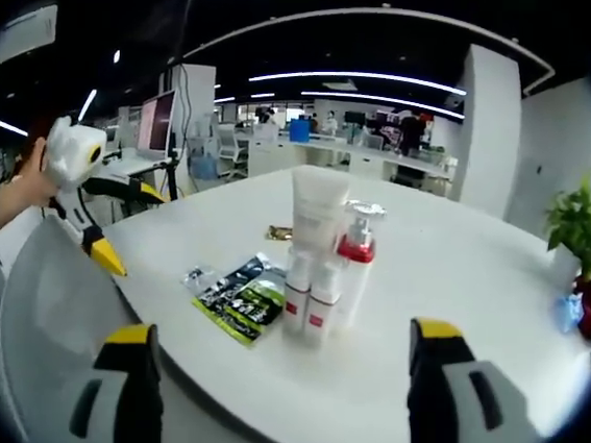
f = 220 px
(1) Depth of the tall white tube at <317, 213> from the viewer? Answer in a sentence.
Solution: The estimated depth of the tall white tube at <317, 213> from the camera is 8.3 inches.
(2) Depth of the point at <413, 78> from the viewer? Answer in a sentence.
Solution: The estimated depth of the point at <413, 78> from the camera is 127.0 inches.
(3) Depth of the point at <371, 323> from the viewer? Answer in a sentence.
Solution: The estimated depth of the point at <371, 323> from the camera is 10.4 inches.
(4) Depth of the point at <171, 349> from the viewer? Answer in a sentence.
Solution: The estimated depth of the point at <171, 349> from the camera is 7.7 inches.
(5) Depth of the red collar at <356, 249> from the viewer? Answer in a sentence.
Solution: The estimated depth of the red collar at <356, 249> from the camera is 7.9 inches.
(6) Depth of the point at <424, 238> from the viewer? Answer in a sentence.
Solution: The estimated depth of the point at <424, 238> from the camera is 20.0 inches.
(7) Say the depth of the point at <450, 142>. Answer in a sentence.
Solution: The point at <450, 142> sits 163.4 inches from the camera.
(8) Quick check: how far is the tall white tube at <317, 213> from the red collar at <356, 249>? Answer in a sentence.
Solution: The actual distance between the tall white tube at <317, 213> and the red collar at <356, 249> is close to 2.0 inches.
